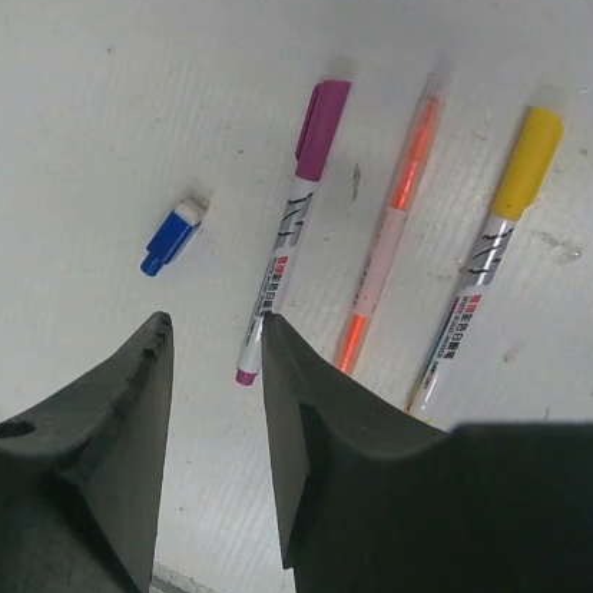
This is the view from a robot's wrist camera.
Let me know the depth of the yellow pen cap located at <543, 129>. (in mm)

roughly 205 mm

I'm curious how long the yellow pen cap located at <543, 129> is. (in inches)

roughly 1.6 in

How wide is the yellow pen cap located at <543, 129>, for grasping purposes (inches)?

roughly 0.5 in

